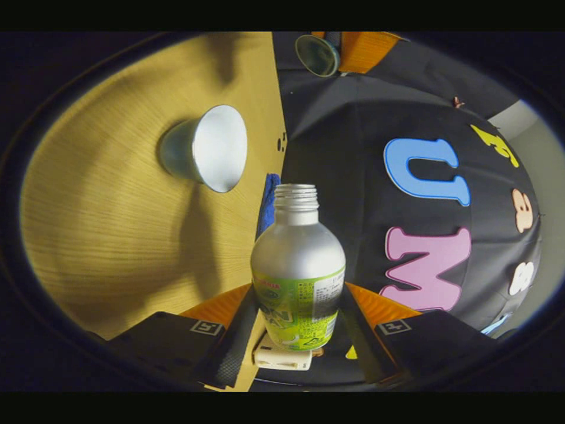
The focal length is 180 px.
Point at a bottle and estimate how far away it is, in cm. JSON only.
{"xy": [299, 254], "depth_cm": 10.1}
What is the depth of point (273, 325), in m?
0.119
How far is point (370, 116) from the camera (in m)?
0.471
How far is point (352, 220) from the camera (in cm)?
50.7
